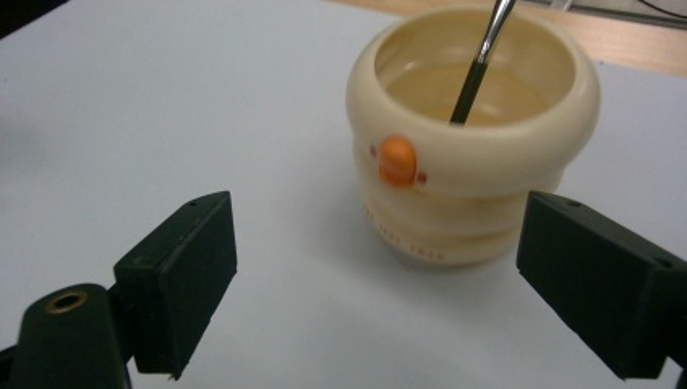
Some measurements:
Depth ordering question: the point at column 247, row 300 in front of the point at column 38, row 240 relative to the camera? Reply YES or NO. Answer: YES.
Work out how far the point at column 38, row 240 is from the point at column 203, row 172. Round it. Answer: 5 inches.
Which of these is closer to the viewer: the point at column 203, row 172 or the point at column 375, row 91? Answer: The point at column 375, row 91.
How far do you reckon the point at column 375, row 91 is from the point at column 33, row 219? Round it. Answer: 11 inches.
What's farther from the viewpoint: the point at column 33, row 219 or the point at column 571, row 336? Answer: The point at column 33, row 219.
